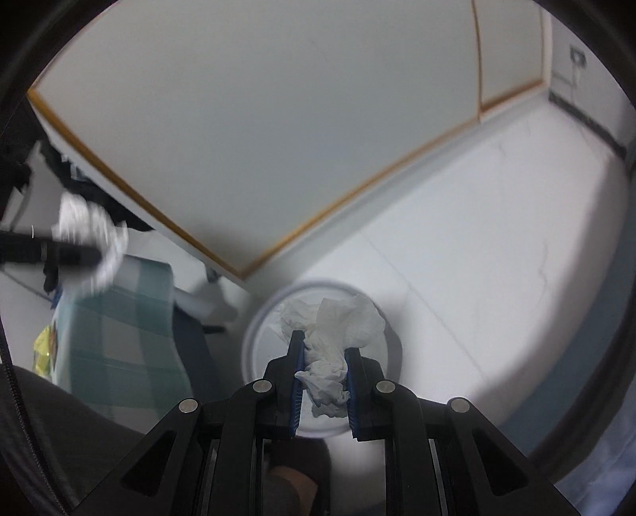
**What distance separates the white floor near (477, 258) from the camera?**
0.433 m.

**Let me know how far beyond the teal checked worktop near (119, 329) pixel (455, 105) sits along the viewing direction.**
0.156 m.

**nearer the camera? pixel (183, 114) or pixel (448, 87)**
Pixel (183, 114).

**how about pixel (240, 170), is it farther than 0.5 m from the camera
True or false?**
False.

